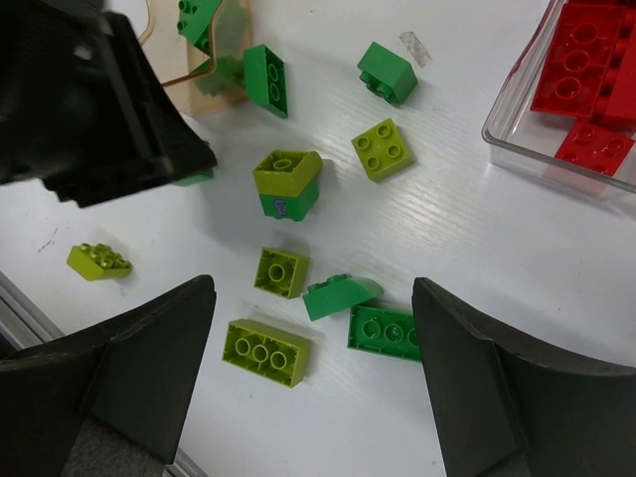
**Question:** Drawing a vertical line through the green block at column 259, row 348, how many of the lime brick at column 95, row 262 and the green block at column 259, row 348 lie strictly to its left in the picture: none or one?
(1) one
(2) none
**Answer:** 1

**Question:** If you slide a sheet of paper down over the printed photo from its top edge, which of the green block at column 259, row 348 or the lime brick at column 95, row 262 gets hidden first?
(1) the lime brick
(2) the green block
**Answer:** 1

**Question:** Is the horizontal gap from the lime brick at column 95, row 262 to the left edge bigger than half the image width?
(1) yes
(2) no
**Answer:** 2

